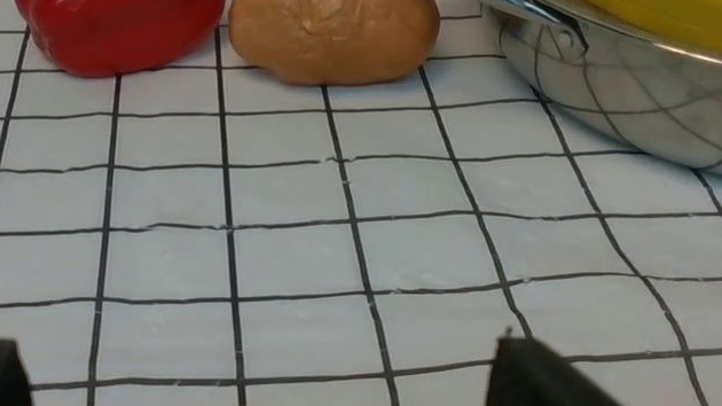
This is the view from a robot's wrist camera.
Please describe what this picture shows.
The picture shows a white surface with a black grid pattern, on which rest a glossy red object, a rounded brown potato-like object and a shiny metal pot holding something yellow, with dark gripper tips at the lower edge.
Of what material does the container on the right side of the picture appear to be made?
Shiny metal
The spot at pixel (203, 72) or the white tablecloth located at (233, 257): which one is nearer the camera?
The white tablecloth located at (233, 257) is closer.
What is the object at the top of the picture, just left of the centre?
A rounded, brown, potato-like object
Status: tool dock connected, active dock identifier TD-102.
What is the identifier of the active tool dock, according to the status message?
The active tool dock identifier is TD-102.
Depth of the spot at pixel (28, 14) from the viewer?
Looks like 44.9 cm.
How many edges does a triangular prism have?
Nine edges
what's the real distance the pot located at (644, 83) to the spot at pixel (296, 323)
Around 16.8 cm.
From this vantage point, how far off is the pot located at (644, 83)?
Around 41.4 cm.
